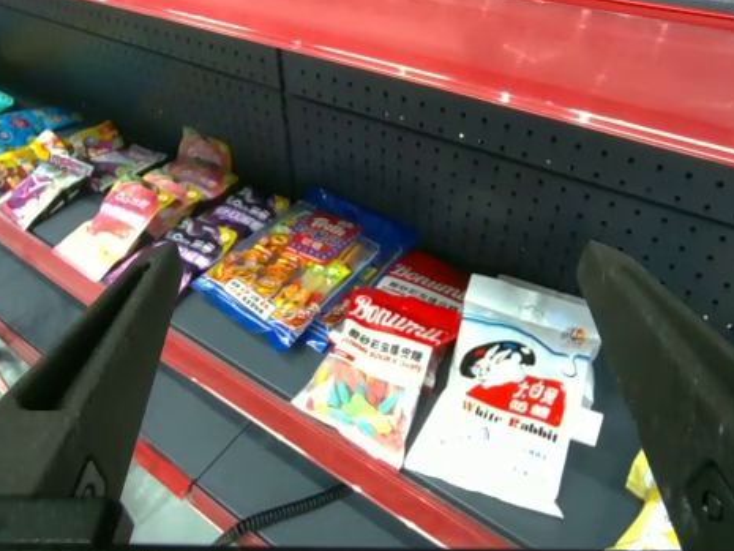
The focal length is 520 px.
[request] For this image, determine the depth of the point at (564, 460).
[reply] The camera is separated from the point at (564, 460) by 47.0 centimetres.
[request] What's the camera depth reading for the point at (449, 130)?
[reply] Looking through the camera, the point at (449, 130) is about 58.7 centimetres away.
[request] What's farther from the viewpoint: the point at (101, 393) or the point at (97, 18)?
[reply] Comparing the point at (101, 393) with the point at (97, 18), the object at greater depth is the point at (97, 18).
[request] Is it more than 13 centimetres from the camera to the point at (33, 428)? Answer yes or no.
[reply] no
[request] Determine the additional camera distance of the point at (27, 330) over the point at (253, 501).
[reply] In this image, the point at (27, 330) is behind the point at (253, 501) by roughly 27.2 centimetres.
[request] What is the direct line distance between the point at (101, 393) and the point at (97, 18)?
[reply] The actual distance between the point at (101, 393) and the point at (97, 18) is close to 94.2 centimetres.
